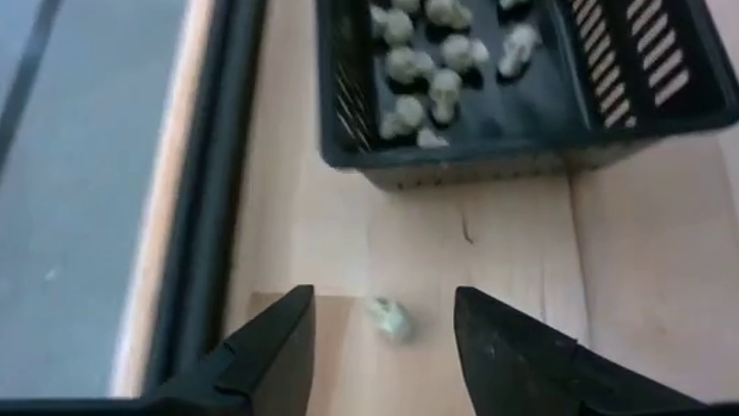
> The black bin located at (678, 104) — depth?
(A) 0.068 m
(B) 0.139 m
B
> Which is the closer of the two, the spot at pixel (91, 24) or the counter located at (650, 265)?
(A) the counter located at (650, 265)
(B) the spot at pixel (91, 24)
A
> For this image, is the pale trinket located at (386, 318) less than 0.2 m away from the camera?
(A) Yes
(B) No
A
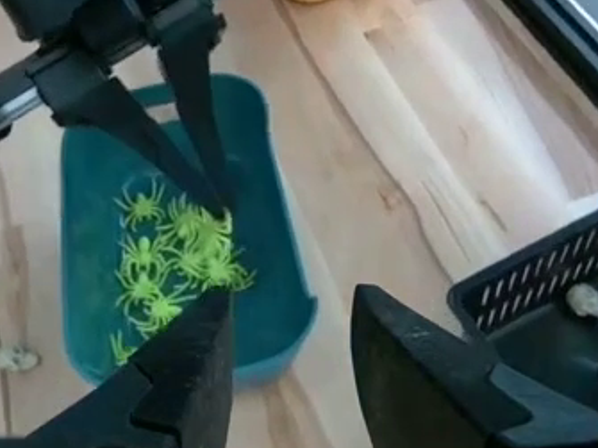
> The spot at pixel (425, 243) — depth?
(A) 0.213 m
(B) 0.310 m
B
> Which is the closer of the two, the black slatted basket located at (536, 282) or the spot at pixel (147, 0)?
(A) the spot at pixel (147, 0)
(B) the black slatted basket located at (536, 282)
A
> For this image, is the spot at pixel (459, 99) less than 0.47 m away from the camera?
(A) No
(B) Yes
B
